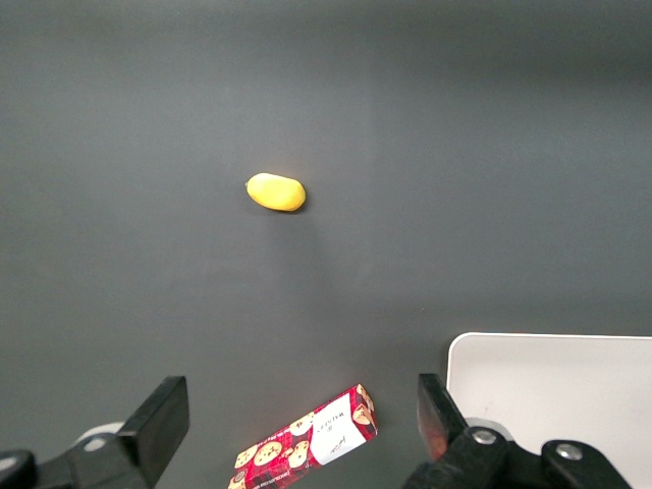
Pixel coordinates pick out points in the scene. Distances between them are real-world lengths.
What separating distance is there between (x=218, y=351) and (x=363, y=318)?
237 millimetres

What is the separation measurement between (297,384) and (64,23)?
2.092ft

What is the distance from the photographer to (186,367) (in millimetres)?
636

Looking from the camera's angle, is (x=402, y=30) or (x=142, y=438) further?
(x=402, y=30)

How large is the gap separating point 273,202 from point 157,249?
0.205m

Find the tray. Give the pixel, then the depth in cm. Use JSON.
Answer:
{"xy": [554, 397], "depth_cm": 62.5}

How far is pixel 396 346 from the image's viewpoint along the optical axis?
2.040 feet

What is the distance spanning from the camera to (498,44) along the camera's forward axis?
55.1 cm

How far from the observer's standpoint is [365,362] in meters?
0.627

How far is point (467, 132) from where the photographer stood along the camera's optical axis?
1.873 ft

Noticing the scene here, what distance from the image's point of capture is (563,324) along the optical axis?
60.9 centimetres

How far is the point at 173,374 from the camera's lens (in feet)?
2.095

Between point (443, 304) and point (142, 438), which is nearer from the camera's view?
point (142, 438)

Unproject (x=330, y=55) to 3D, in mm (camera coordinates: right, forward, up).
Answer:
(2, 560, 277)

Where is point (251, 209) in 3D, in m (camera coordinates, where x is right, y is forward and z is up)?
(-0.118, 0.597, 0.061)

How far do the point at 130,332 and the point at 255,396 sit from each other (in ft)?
0.737

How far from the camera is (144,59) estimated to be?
0.569 m

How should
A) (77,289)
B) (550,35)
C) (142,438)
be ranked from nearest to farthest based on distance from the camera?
(142,438)
(550,35)
(77,289)
